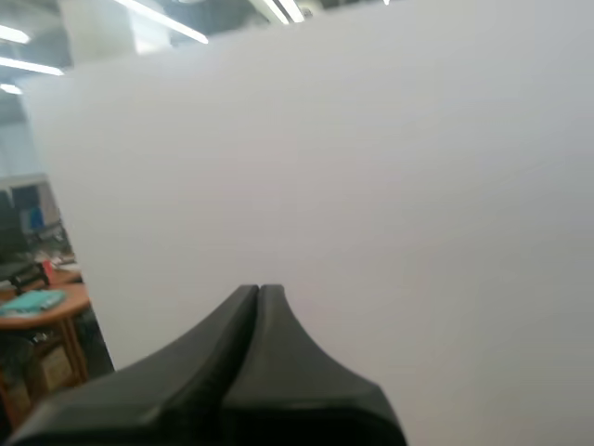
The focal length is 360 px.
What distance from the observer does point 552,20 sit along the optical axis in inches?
13.93

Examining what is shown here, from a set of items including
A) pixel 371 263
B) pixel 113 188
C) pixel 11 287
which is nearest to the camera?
pixel 371 263

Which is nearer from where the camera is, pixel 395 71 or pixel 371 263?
pixel 395 71

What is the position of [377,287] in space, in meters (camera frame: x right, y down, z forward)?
(0.098, 0.087, 0.479)

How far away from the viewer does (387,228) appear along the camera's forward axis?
452 mm

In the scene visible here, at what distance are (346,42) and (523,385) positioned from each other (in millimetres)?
496

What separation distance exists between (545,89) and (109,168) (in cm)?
54.9

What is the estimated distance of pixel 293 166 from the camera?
17.88 inches

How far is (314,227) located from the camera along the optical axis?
0.472 metres

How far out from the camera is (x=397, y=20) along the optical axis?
0.383 meters

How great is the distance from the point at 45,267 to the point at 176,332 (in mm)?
2090

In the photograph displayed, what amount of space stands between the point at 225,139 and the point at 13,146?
11.702 ft

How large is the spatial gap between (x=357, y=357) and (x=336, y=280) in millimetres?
127

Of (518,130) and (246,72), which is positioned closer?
(518,130)

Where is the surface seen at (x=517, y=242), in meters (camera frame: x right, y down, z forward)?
(0.253, 0.025, 0.424)

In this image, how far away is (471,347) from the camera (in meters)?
0.480

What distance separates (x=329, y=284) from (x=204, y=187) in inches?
8.47

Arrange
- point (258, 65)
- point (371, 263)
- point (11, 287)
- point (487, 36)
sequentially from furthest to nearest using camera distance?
point (11, 287), point (371, 263), point (258, 65), point (487, 36)

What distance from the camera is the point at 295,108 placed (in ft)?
1.421

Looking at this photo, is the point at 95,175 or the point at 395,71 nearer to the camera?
the point at 395,71

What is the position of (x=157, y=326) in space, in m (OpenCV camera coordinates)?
(-0.237, 0.170, 0.582)

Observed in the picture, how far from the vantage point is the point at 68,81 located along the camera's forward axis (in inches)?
19.15

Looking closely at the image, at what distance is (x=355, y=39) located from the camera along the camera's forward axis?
1.303ft
